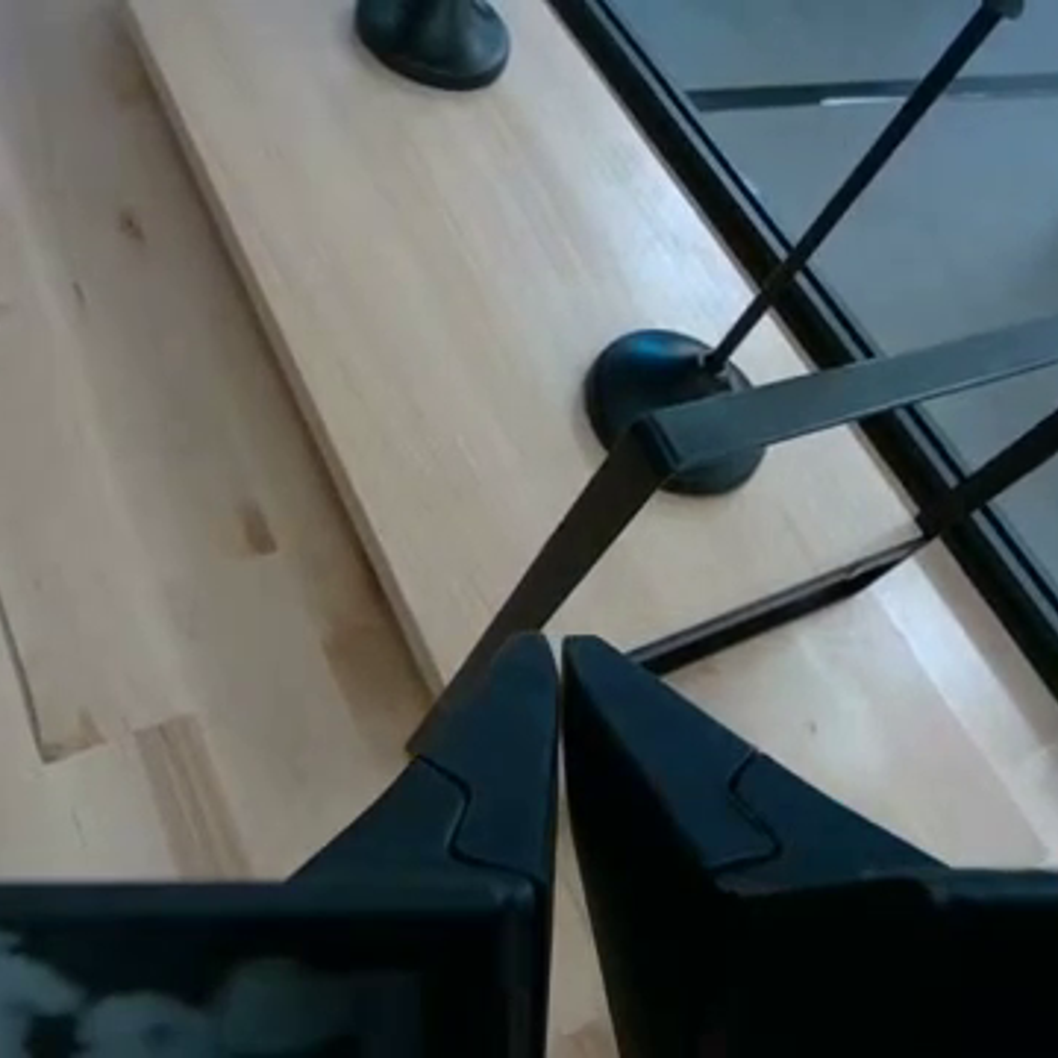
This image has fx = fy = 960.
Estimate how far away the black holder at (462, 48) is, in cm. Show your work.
Real size: about 6.5 cm
Opposite edges: (365, 45), (509, 45)
Size in the image = 509 - 365 = 144 px
Distance = focal length * real size / size in the image = 960 * 6.5 / 144 = 43.3 cm
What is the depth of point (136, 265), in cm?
36.7
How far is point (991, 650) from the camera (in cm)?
39.6
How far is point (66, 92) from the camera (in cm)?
40.2
